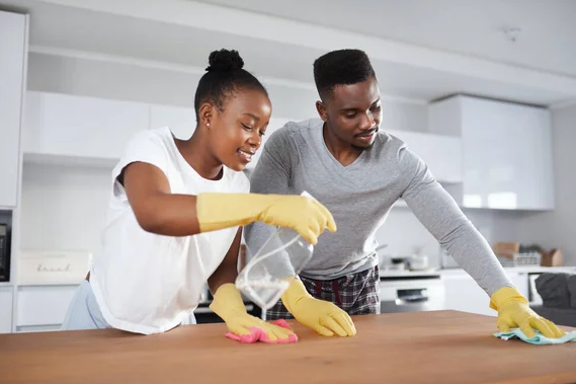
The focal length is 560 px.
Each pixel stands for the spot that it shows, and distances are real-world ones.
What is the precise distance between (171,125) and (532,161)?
345cm

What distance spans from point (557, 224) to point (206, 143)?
16.1 feet

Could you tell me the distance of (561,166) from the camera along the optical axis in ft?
17.6

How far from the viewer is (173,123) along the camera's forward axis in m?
3.79

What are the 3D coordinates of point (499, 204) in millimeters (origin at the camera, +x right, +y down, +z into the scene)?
(1896, 109, 5038)

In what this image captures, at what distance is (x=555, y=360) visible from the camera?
3.30ft

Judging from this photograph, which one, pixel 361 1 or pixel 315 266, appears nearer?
pixel 315 266

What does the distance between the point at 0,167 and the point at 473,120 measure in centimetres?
375

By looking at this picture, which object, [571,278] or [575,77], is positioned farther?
[575,77]

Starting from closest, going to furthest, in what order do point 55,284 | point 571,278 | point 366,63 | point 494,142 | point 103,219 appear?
point 366,63
point 571,278
point 55,284
point 103,219
point 494,142

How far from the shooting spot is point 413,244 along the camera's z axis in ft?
16.6

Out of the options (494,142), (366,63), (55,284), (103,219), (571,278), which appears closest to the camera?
(366,63)

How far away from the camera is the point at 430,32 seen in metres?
4.01

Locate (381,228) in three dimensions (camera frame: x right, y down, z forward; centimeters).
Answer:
(82, 32, 497)

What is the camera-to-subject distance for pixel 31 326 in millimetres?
3180

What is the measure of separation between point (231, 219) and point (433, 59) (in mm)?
3679

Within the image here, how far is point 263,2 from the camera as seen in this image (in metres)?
3.49

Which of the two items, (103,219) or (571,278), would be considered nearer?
(571,278)

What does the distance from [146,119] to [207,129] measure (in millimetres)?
2519

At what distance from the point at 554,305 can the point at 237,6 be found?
2.50m

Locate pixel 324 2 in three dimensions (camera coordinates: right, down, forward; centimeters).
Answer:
(23, -117, 348)

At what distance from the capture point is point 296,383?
80 cm

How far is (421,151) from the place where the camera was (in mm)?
4641
